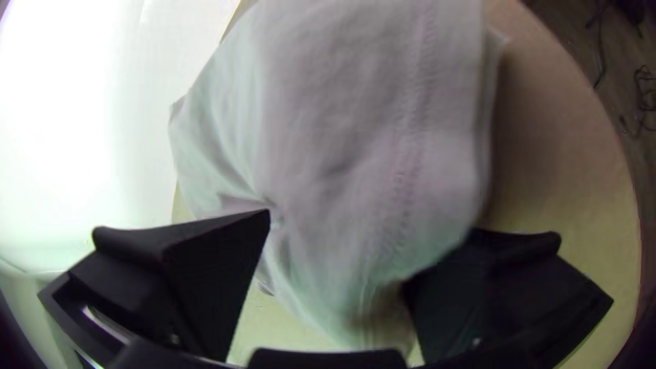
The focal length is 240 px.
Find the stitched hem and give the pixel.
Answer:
(411, 157)

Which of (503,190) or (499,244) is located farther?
(503,190)

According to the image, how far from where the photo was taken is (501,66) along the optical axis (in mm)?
65

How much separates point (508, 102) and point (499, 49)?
0.021m

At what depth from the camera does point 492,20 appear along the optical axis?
6.3 cm

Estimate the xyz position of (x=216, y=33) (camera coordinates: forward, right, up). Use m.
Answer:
(0.256, -0.146, 0.162)

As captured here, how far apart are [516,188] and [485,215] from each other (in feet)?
0.054

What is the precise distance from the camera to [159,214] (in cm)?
61.6

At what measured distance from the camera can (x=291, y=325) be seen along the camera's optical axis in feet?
0.607

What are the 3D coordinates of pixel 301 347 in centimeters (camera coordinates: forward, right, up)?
(17.9, -2.6, -19.5)

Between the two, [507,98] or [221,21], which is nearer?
[507,98]

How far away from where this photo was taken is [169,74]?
0.270 meters

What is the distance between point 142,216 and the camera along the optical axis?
57.2 centimetres

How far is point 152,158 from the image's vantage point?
0.396 meters

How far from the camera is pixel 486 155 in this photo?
0.072m

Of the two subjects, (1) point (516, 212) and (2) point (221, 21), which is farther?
(2) point (221, 21)

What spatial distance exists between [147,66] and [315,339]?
381 mm

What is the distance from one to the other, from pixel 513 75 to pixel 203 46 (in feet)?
1.093
